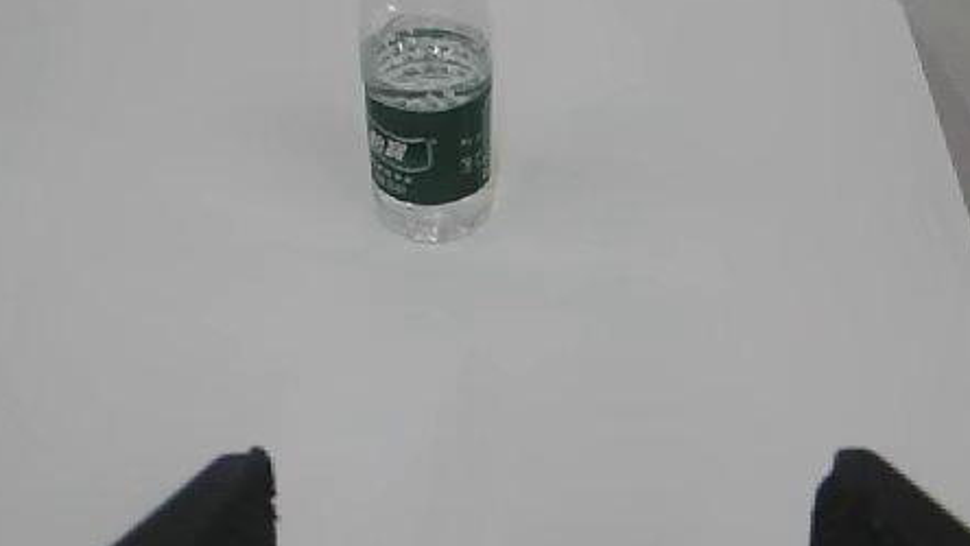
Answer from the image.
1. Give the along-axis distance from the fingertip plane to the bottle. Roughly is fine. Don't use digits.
Thirty-six centimetres.
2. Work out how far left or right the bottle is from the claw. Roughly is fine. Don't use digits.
Left four centimetres.
